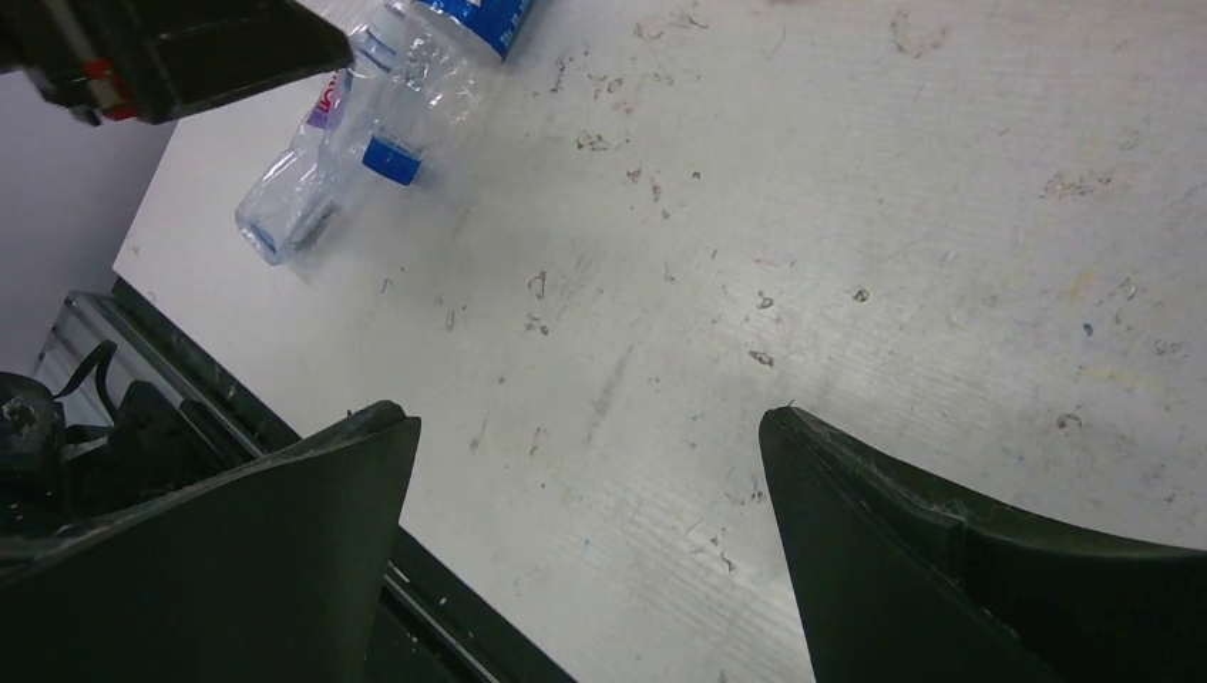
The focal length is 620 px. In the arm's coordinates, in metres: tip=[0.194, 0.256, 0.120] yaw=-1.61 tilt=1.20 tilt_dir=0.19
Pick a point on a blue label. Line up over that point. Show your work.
Blue label: at (496, 32)
Where the gripper would land: (737, 451)
Gap right in the image ≈ -0.112 m
Gap up in the image ≈ 0.232 m
Image right, in the arm's axes = (cos(yaw), sin(yaw)) = (cos(-1.61), sin(-1.61)) = (-0.039, -0.999)
Image up, in the arm's axes = (-sin(yaw), cos(yaw)) = (0.999, -0.039)
Move = gap right * image right + gap up * image up = -0.112 * (-0.039, -0.999) + 0.232 * (0.999, -0.039) = (0.236, 0.103) m
Target = tip + move = (0.194, 0.256) + (0.236, 0.103) = (0.430, 0.359) m
Distance to move = sqrt(0.236^2 + 0.103^2) = 0.257 m
Lined up to begin with (within 0.02 m)? 0.257 >= 0.02, so no
